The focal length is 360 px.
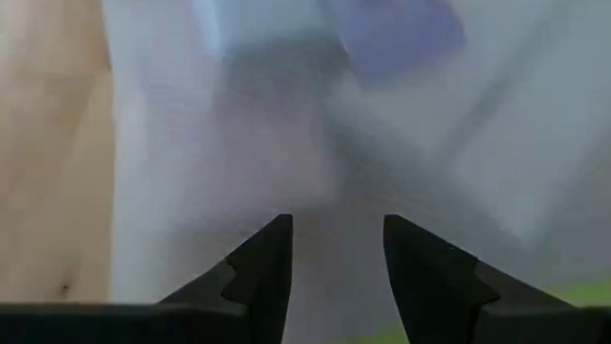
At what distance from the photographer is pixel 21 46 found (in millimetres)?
149

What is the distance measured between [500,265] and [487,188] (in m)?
0.030

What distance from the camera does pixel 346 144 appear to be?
141 mm

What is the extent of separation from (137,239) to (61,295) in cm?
3.2

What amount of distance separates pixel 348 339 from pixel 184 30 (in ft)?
0.447

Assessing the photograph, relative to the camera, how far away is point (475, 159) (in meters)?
0.143

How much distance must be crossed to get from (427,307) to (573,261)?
0.100 metres

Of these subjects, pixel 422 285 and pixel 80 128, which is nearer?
pixel 422 285

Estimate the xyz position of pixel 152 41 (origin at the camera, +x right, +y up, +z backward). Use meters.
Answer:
(-0.063, 0.054, -0.146)

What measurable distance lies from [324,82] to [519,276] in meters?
0.108

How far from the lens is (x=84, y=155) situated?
0.139 m

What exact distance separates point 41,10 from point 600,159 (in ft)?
0.815

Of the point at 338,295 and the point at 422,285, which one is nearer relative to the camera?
the point at 422,285

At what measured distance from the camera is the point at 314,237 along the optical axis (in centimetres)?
13.3

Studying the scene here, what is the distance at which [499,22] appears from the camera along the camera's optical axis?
15.8cm

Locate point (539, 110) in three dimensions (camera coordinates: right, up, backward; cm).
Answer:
(10.1, 2.7, -15.0)

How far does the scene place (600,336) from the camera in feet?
0.124

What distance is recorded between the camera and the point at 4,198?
13.4 centimetres

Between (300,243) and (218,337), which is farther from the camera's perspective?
(300,243)

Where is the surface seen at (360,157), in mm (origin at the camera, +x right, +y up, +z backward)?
(22, 6, -141)

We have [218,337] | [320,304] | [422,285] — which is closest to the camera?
[218,337]

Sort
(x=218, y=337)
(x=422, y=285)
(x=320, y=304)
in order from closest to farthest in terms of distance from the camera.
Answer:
(x=218, y=337) → (x=422, y=285) → (x=320, y=304)

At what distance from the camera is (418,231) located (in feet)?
0.297
